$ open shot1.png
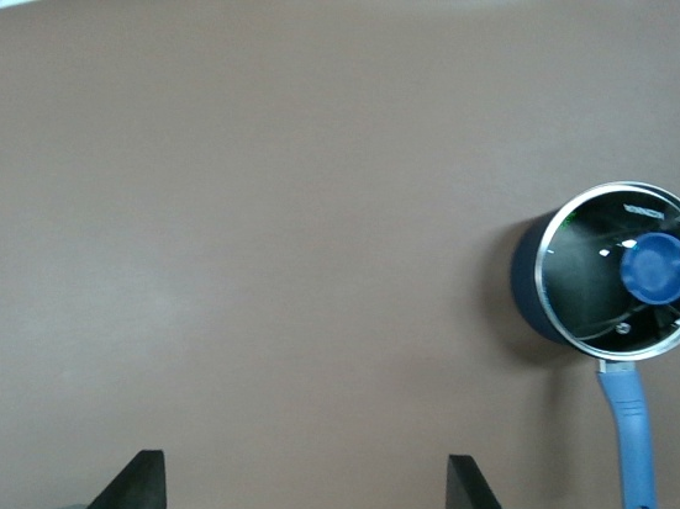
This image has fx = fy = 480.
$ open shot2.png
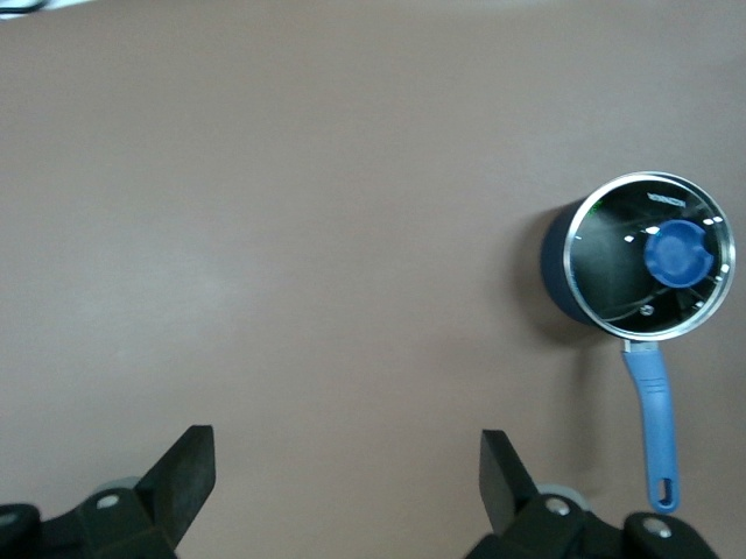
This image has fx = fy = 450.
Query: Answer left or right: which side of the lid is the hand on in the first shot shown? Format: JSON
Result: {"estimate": "left"}
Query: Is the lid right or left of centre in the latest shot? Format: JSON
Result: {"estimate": "right"}
